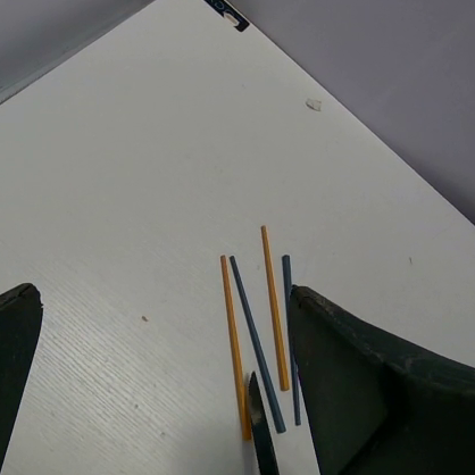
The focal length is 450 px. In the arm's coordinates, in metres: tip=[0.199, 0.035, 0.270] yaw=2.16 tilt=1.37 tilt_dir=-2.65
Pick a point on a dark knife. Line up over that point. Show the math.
Dark knife: pixel (265, 467)
Spot straight below the gripper: (36, 395)
Error right in the picture: about 0.214 m
Error up in the picture: about -0.053 m
Picture right, in the arm's axes = (cos(yaw), sin(yaw)) = (cos(2.16), sin(2.16)) = (-0.556, 0.831)
Picture up, in the arm's axes = (-sin(yaw), cos(yaw)) = (-0.831, -0.556)
Move = error right * picture right + error up * picture up = 0.214 * (-0.556, 0.831) + (-0.053) * (-0.831, -0.556) = (-0.075, 0.207) m
Goal = tip + move = (0.199, 0.035) + (-0.075, 0.207) = (0.124, 0.242) m
Length of the move = sqrt((-0.075)^2 + 0.207^2) = 0.220 m
Already lined up (within 0.02 m)? 0.220 >= 0.02, so no
